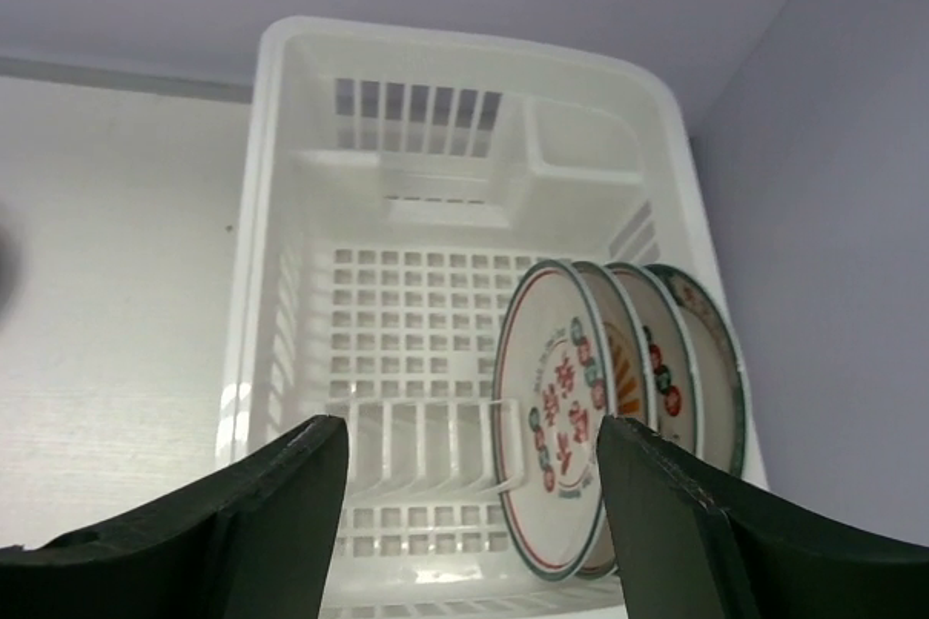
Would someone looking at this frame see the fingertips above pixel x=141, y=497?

yes

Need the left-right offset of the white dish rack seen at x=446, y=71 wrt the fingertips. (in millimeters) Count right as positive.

-22

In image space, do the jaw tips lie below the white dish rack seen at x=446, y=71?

yes

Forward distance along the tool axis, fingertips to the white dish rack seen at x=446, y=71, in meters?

0.390

